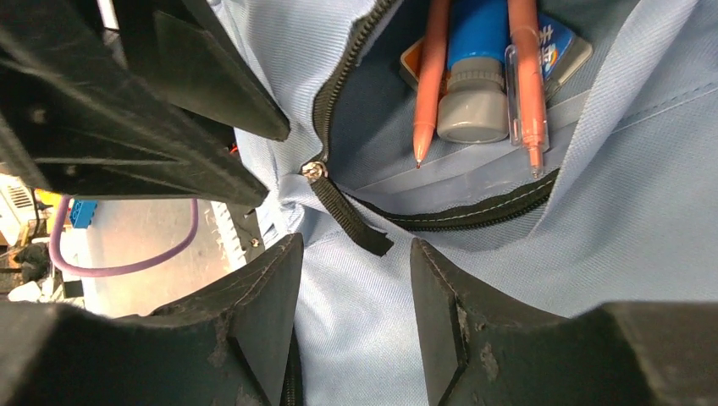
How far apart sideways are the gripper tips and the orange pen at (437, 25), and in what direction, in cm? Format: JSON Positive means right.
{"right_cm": 4.0}

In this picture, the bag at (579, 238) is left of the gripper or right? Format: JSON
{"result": "right"}

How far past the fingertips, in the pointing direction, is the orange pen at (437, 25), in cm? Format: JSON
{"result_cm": 9.7}

